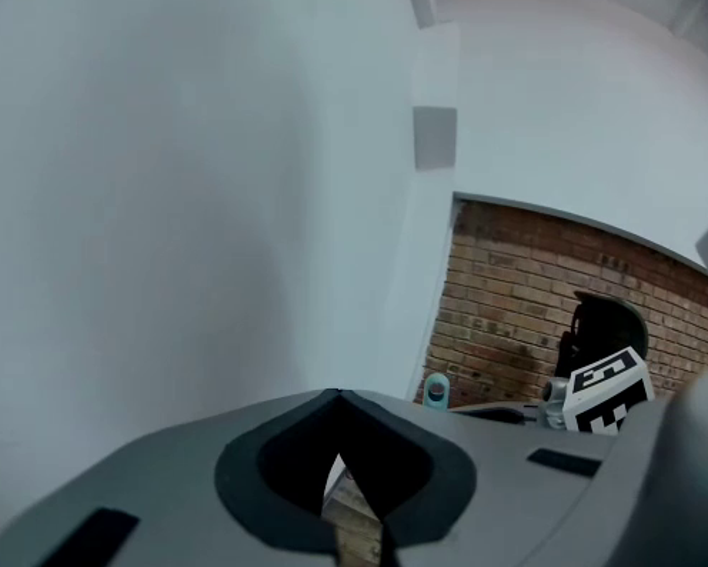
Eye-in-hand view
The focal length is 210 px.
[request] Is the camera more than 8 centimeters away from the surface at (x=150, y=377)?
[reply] yes
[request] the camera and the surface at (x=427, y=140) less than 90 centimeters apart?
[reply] yes
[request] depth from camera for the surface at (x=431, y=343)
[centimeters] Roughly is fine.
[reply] roughly 97 centimeters
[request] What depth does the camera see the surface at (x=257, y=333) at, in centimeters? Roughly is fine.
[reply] roughly 22 centimeters
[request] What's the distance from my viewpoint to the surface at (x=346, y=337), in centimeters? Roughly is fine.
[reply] roughly 48 centimeters
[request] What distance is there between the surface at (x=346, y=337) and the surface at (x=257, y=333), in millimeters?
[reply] roughly 278 millimeters
